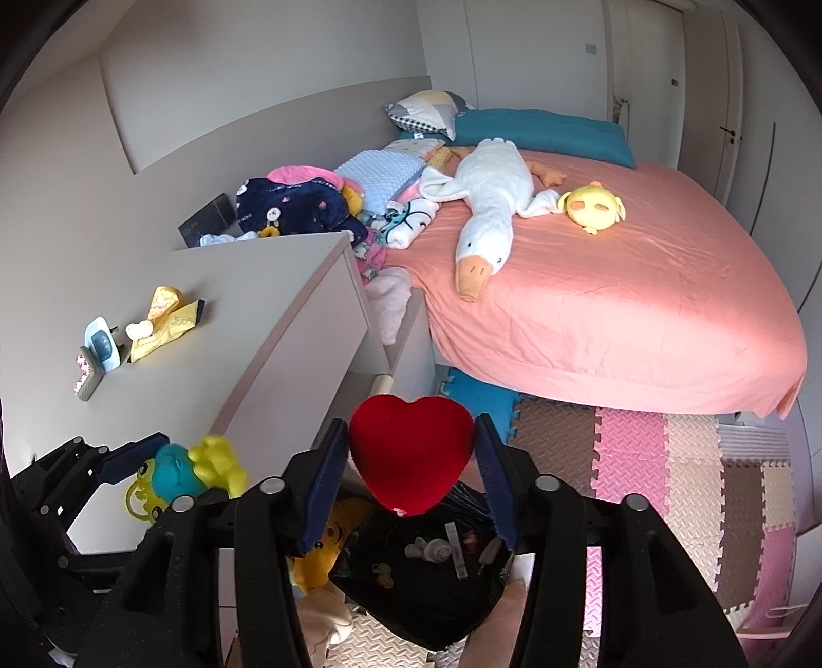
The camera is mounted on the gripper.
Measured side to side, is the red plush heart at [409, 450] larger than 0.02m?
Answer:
yes
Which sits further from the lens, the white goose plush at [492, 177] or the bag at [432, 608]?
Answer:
the white goose plush
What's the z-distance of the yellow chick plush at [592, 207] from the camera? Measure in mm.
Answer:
784mm
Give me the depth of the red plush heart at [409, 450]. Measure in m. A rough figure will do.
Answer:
0.10m
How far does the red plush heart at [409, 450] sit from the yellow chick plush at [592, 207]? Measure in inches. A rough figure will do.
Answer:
39in
